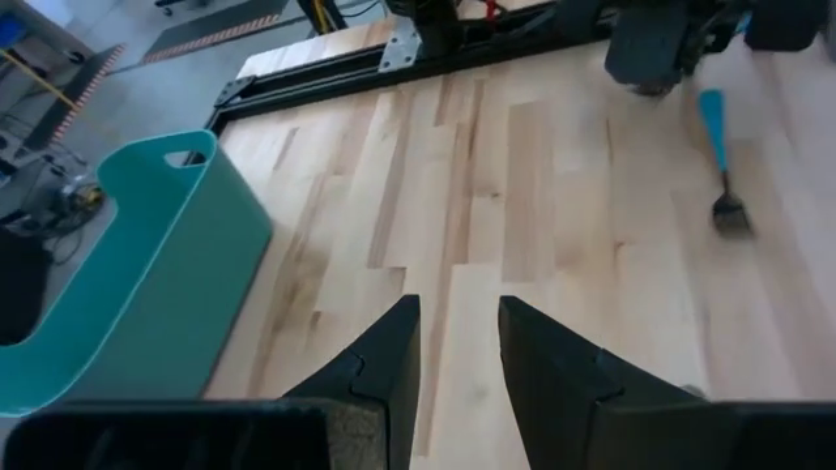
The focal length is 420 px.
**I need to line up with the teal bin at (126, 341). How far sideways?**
22.9 cm left

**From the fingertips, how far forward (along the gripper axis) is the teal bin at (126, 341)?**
16.7 cm

